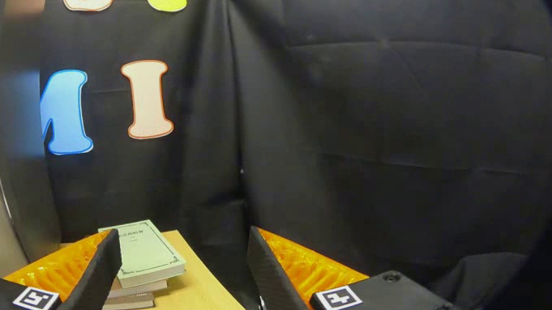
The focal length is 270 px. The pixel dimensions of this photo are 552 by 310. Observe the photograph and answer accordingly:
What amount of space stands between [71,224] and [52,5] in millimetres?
813

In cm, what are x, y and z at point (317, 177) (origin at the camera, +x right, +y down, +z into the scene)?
(12.4, 7.5, 75.4)

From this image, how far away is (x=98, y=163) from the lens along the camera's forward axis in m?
0.633

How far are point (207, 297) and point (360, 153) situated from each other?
54.5 cm

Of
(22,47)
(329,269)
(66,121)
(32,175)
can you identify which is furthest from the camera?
(66,121)

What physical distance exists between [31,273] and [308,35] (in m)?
0.800

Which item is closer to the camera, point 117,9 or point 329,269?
point 329,269

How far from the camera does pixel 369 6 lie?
0.597 meters

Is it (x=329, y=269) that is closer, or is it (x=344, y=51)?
(x=329, y=269)

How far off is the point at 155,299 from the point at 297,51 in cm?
81.8

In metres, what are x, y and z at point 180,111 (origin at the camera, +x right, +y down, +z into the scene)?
(-0.308, -0.162, 0.787)

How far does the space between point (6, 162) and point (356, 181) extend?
75.9 centimetres

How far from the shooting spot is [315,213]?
769 mm

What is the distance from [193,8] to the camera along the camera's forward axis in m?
0.754

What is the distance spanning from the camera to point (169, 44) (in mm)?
725

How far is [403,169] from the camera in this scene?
64.6 cm

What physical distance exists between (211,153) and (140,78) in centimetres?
36.3

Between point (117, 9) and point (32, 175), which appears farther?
point (117, 9)

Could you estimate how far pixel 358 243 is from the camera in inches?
28.32

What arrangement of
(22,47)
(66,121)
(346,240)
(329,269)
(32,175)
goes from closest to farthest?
(329,269), (22,47), (32,175), (66,121), (346,240)

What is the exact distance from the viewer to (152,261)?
464 mm

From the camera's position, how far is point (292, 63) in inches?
28.76

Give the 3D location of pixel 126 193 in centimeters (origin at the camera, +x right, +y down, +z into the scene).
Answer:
(-45.9, 15.4, 71.3)
